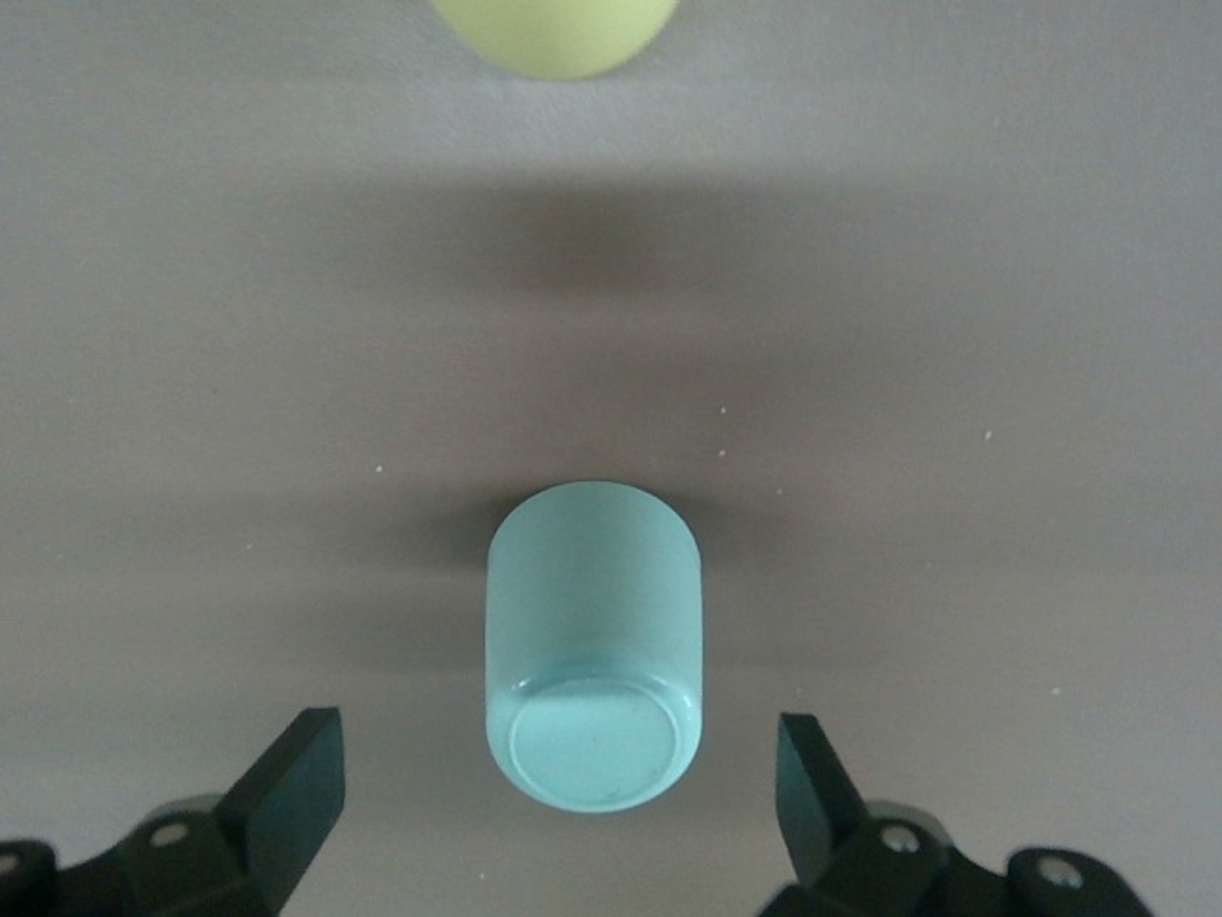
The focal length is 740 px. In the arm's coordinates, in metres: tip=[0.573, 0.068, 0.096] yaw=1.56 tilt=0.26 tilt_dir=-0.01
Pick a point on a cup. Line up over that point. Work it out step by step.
Cup: pixel (594, 640)
Where the gripper would land: (570, 674)
Error right in the picture ≈ 0.005 m
Error up in the picture ≈ 0.005 m
Picture right, in the arm's axes = (cos(yaw), sin(yaw)) = (cos(1.56), sin(1.56)) = (0.011, 1.000)
Picture up, in the arm's axes = (-sin(yaw), cos(yaw)) = (-1.000, 0.011)
Move = error right × picture right + error up × picture up = 0.005 × (0.011, 1.000) + 0.005 × (-1.000, 0.011) = (-0.005, 0.005) m
New position = tip + move = (0.573, 0.068) + (-0.005, 0.005) = (0.568, 0.073) m
Length of the move = √((-0.005)² + 0.005²) = 0.007 m
Lined up already (within 0.02 m)? 0.007 < 0.02, so yes
